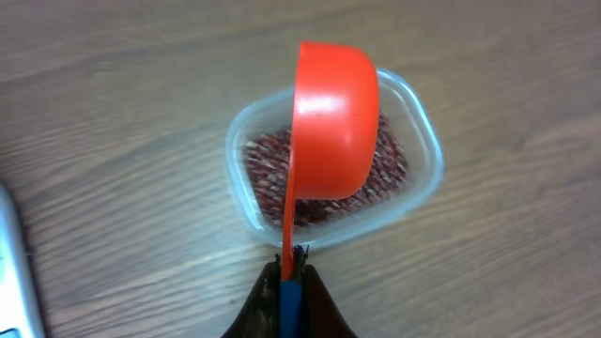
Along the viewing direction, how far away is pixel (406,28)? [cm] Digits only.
34.6
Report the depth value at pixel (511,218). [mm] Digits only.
311
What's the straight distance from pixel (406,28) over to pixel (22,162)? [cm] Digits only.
40.9
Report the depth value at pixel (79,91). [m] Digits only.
0.290
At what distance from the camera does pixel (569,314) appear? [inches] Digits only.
11.7
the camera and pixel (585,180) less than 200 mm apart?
no
